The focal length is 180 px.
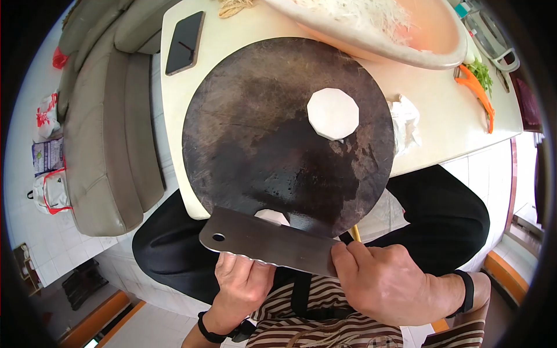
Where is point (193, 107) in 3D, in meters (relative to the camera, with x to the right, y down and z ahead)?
(-0.128, -0.116, 0.233)

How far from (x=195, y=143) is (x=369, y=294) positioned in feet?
0.917

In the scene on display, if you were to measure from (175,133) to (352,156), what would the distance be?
0.305m

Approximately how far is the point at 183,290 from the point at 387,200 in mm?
809

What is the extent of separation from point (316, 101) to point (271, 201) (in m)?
0.142

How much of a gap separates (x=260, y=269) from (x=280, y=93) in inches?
8.60

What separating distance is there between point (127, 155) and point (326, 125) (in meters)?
0.882

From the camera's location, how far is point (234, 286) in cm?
17.0

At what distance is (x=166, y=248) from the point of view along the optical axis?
9.63 inches

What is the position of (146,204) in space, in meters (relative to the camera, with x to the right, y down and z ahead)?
(-0.605, 0.097, 0.661)

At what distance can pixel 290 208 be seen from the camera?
242 millimetres

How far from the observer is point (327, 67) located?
19.7cm

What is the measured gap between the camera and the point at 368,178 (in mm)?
216

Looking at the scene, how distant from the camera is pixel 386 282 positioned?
0.358 feet

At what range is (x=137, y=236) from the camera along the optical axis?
0.243 metres

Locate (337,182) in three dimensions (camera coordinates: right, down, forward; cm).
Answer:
(7.9, -0.2, 22.5)

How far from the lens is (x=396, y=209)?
69.5 centimetres

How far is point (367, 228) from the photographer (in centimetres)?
72.8
